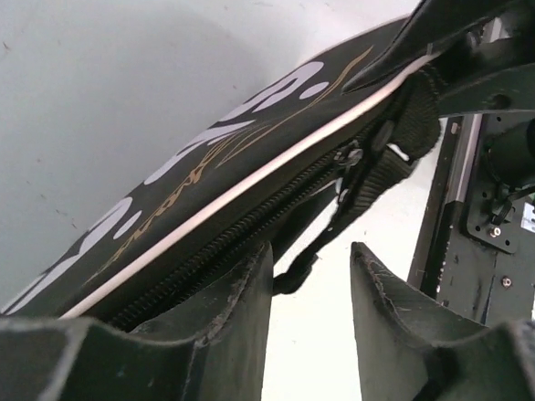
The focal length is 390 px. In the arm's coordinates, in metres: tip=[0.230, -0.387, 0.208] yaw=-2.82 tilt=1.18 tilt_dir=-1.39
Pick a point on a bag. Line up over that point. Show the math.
Bag: at (239, 192)
Where the gripper would land: (308, 251)
Offset right in the picture ≈ -0.030 m
Offset up in the picture ≈ 0.014 m
Picture right, in the arm's axes = (cos(yaw), sin(yaw)) = (cos(-2.82), sin(-2.82)) = (-0.949, -0.316)
Picture up, in the arm's axes = (-sin(yaw), cos(yaw)) = (0.316, -0.949)
Move = offset right × picture right + offset up × picture up = -0.030 × (-0.949, -0.316) + 0.014 × (0.316, -0.949) = (0.033, -0.004) m
Goal = tip + move = (0.230, -0.387) + (0.033, -0.004) = (0.263, -0.391) m
Distance to move = √(0.033² + (-0.004)²) = 0.033 m
Lined up to begin with (within 0.02 m)? 0.033 ≥ 0.02, so no
